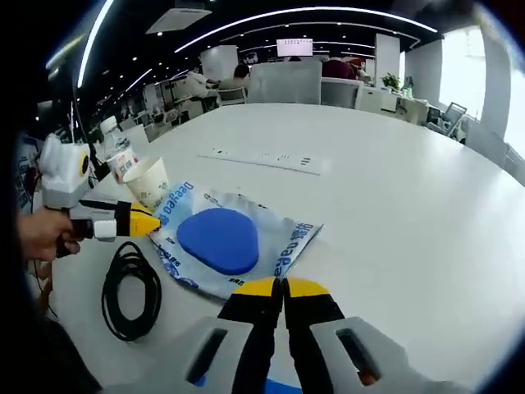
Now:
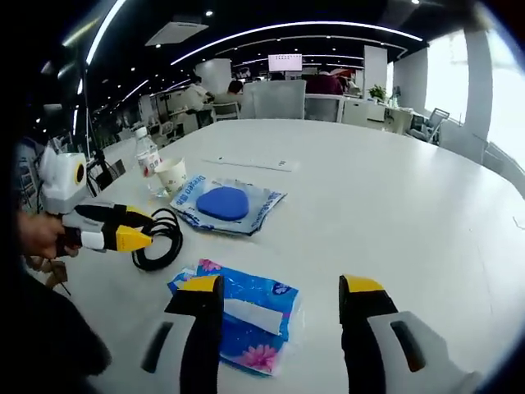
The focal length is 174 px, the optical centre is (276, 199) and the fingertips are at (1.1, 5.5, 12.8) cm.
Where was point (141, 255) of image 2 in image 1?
[114, 308]
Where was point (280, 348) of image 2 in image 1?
out of view
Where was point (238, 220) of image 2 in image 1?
[239, 277]
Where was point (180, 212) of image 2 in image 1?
[156, 244]
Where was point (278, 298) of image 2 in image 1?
out of view
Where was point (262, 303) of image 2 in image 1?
out of view
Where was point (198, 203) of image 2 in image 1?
[180, 234]
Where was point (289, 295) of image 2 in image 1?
out of view
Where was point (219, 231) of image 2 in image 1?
[206, 294]
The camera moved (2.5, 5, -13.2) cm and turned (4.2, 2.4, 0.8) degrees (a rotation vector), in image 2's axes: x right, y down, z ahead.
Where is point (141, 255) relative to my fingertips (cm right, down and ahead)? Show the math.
Match in image 1: (114, 308)
Lens distortion: too large to triangulate
Depth by eye: about 21.8 cm
Right of the camera: about -23.2 cm
Down from the camera: about 9.6 cm
From the fingertips = (right, down, depth) - fingertips = (-23.2, 9.6, 21.8) - (1.1, 5.5, 12.8) = (-24.3, 4.1, 9.0) cm
Between the fingers? no
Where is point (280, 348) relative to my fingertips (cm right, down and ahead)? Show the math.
Match in image 1: out of view, so can't triangulate
Depth by eye: about 10.4 cm
Right of the camera: about 0.3 cm
Down from the camera: about 12.3 cm
From the fingertips = (right, down, depth) - fingertips = (0.3, 12.3, 10.4) - (1.1, 5.5, 12.8) = (-0.8, 6.8, -2.4) cm
Between the fingers? no
